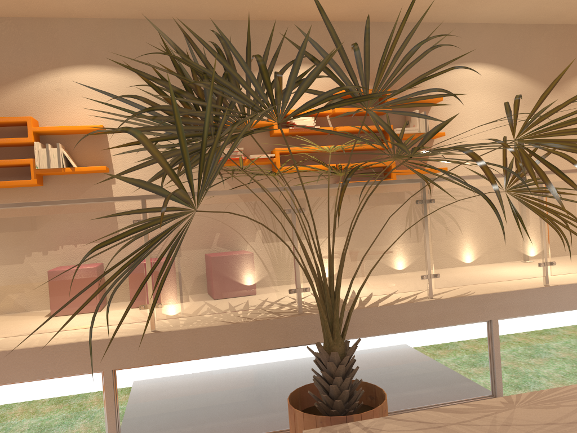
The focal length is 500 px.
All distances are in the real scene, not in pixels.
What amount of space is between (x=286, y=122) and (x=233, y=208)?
1.70 meters

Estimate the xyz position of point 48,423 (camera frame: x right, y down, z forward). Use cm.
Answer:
(-151, 130, 314)

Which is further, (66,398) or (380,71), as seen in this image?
(66,398)

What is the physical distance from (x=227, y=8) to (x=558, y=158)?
155 inches

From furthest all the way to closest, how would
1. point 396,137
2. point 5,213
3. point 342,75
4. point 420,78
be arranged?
1. point 5,213
2. point 420,78
3. point 342,75
4. point 396,137

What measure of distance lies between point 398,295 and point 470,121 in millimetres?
2434

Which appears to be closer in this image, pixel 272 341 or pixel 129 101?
pixel 129 101

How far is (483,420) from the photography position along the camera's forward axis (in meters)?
2.42

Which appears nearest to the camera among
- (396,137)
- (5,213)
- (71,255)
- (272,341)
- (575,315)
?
(396,137)

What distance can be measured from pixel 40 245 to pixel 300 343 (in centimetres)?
181

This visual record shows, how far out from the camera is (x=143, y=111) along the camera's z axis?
7.14 feet

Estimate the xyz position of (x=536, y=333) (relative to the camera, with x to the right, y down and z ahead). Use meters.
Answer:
(1.93, 0.91, 3.90)

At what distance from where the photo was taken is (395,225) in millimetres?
3637

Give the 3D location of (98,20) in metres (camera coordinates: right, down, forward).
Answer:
(-1.73, -1.79, 4.55)

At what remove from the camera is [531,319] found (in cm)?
389

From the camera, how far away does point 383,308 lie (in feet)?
11.7

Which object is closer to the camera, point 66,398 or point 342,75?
point 342,75

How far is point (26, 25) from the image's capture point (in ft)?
14.5

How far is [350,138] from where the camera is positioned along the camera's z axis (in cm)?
507

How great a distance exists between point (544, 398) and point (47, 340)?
2.99 metres

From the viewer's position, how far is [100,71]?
4556mm

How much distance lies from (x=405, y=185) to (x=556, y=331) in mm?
1974

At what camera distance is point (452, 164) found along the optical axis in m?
5.32
